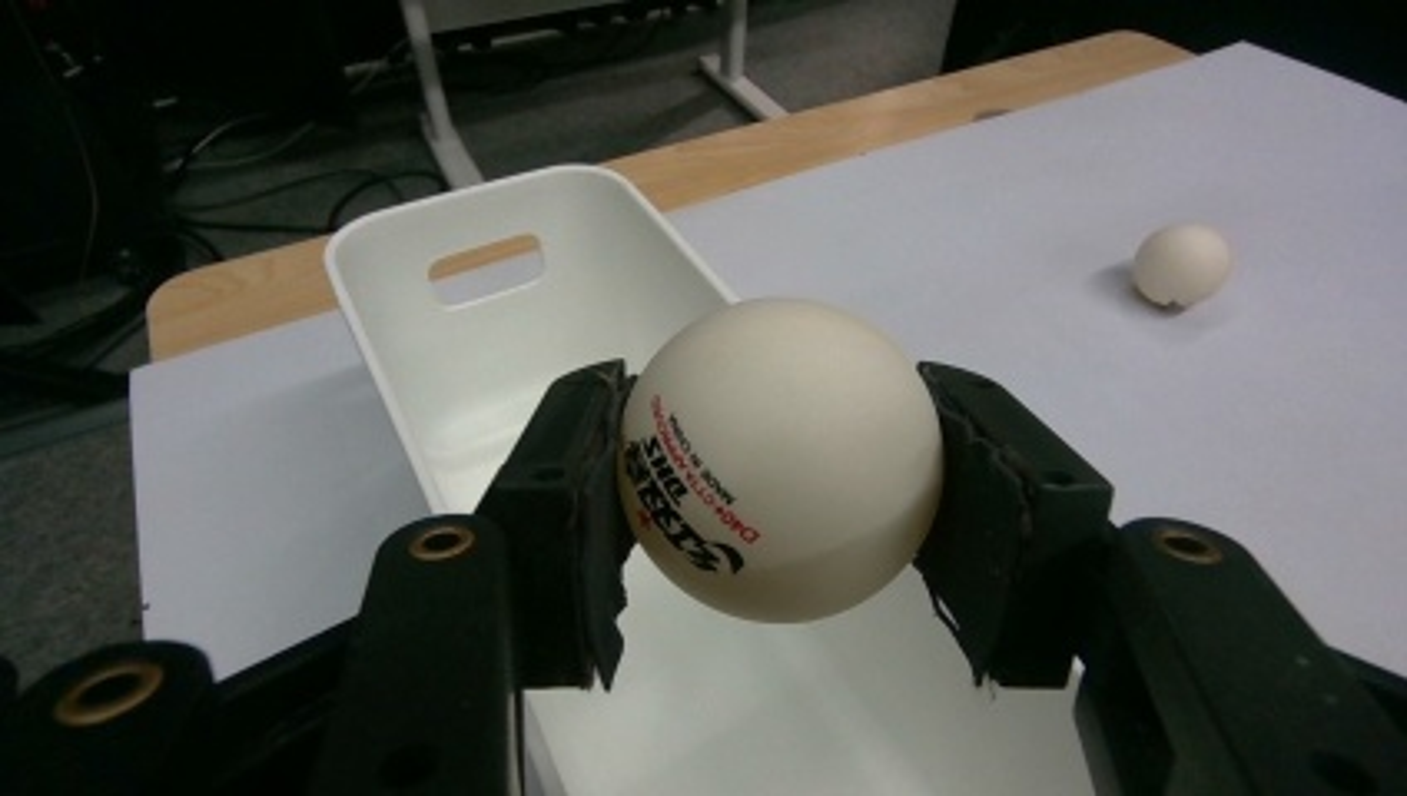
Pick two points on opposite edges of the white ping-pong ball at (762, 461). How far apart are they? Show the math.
True size ~ 3.9 cm
Opposite edges: (622, 461), (940, 461)
Apparent size = 940 - 622 = 318 px
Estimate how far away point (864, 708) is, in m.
0.214
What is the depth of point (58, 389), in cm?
111.3
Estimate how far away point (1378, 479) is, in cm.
28.5
